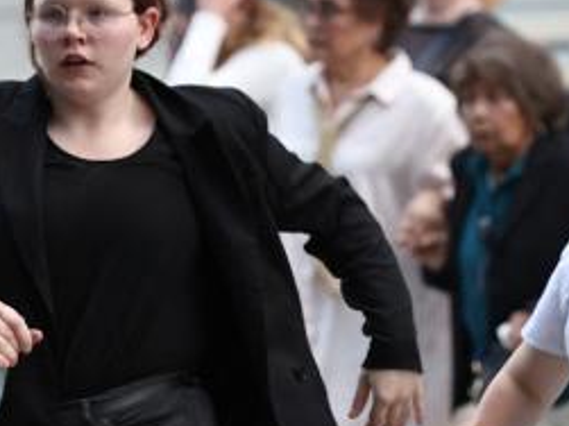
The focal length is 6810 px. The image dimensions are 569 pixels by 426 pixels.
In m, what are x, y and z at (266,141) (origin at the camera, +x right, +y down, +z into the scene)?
(-0.03, -0.11, 10.91)

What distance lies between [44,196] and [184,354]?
39 centimetres

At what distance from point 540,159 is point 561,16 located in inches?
600

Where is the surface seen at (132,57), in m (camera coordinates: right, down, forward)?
(-0.24, -0.24, 10.69)

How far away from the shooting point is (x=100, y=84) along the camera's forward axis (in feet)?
34.7

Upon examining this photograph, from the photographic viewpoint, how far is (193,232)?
10.6 metres

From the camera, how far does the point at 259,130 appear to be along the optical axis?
1089cm

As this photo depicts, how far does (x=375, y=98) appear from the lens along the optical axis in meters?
15.7

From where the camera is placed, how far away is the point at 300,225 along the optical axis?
1101cm

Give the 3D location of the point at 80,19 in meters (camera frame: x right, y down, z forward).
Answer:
(-0.32, -0.30, 10.53)

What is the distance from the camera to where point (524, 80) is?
15.1m

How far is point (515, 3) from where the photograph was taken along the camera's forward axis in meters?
30.7

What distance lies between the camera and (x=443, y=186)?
51.7ft

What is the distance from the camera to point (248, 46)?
1694 centimetres
